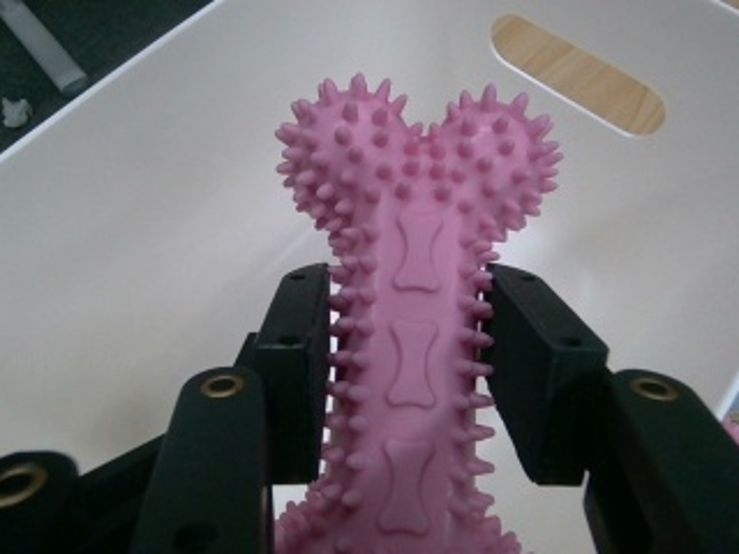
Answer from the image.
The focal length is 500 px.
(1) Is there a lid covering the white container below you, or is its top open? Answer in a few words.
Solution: Its top is open.
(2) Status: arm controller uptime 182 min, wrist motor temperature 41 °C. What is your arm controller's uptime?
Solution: My arm controller's uptime is 182 min.
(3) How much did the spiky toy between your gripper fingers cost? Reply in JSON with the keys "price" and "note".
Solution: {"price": null, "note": "The photo doesn't show what the toy cost."}
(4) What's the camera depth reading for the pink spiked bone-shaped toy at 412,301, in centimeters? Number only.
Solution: 8.1
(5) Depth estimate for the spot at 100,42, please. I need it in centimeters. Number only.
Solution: 124.9
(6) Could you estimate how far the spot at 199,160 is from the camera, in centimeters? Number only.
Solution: 19.6
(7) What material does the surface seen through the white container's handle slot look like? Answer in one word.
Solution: Wood
